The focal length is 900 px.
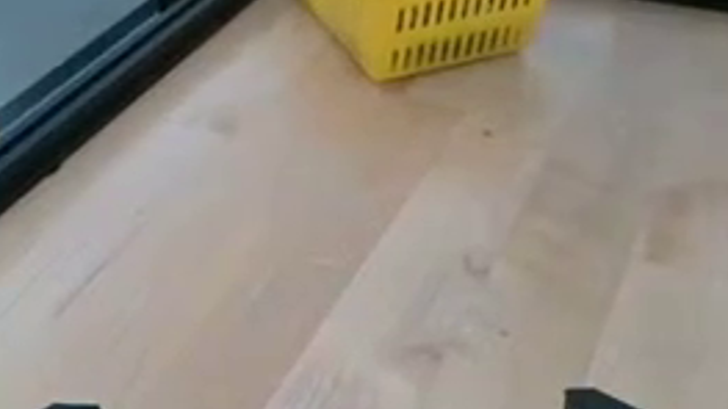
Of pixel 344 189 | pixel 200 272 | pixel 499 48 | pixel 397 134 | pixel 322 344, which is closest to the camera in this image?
pixel 322 344

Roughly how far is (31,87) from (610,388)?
2049 mm

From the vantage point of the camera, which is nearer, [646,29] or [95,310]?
[95,310]

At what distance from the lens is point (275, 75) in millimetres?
483

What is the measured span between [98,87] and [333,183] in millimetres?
133

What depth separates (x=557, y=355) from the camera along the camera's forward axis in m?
0.329

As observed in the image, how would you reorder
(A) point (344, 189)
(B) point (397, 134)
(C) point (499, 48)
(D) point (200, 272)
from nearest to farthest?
1. (D) point (200, 272)
2. (A) point (344, 189)
3. (B) point (397, 134)
4. (C) point (499, 48)

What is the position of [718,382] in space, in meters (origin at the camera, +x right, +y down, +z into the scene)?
(0.120, 0.062, 0.320)

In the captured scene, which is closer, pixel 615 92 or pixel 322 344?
pixel 322 344

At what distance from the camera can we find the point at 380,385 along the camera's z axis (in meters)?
0.314

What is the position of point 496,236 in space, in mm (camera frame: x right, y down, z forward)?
(53, 14, 381)

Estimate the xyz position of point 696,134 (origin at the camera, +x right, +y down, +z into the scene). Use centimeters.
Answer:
(15.2, -3.2, 44.2)

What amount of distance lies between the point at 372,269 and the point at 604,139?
0.142 metres

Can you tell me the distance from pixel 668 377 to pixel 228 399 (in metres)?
0.153

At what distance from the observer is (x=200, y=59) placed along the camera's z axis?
1.630 feet

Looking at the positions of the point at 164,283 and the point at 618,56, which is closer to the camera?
the point at 164,283

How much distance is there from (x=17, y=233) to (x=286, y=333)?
0.134 m

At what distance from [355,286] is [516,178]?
101mm

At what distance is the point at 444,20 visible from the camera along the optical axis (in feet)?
1.511

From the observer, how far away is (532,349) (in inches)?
13.02

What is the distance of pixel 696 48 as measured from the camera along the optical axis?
1.659ft

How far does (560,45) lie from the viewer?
50.7 centimetres

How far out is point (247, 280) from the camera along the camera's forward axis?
0.356 meters
